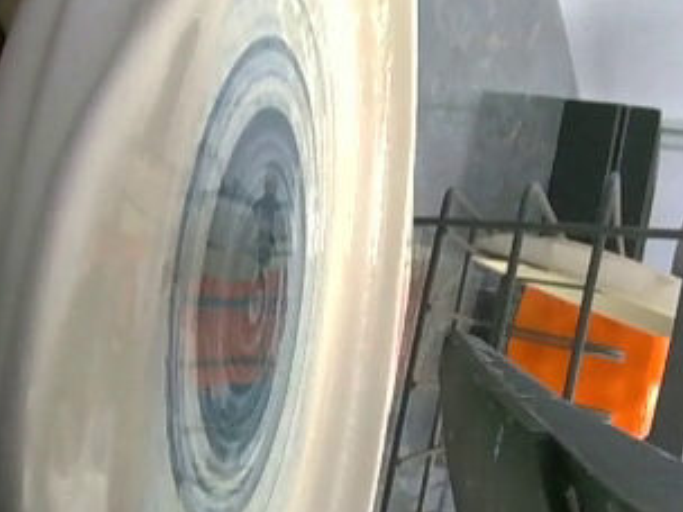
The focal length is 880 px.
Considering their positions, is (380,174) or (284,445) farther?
(380,174)

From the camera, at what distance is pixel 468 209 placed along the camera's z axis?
47.9cm

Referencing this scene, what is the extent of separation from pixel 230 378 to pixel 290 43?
0.204 feet

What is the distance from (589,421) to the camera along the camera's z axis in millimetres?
108

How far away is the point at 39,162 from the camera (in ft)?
0.233

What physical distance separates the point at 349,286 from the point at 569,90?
24.43 inches

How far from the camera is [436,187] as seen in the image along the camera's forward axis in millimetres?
413

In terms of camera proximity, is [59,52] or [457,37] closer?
[59,52]

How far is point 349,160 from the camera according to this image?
0.665 ft

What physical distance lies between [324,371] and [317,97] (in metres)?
0.069

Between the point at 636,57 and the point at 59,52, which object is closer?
the point at 59,52

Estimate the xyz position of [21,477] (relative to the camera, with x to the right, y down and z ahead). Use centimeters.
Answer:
(-2.8, 2.0, 7.6)

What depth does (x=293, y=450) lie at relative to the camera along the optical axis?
19.9 cm

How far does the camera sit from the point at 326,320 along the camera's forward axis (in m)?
0.210

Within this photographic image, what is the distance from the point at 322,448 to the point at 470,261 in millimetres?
290

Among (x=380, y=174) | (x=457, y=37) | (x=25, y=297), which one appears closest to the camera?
(x=25, y=297)

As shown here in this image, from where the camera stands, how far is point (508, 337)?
516mm

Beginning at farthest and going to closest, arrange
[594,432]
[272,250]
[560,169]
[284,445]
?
[560,169] → [284,445] → [272,250] → [594,432]

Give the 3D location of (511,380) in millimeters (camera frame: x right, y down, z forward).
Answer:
(23, 17, 123)

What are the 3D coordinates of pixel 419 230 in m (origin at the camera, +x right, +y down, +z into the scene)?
(0.033, -0.012, 0.394)

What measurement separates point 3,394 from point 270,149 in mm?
95

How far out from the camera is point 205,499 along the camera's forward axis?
0.157 meters

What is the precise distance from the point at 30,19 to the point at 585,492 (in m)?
0.069
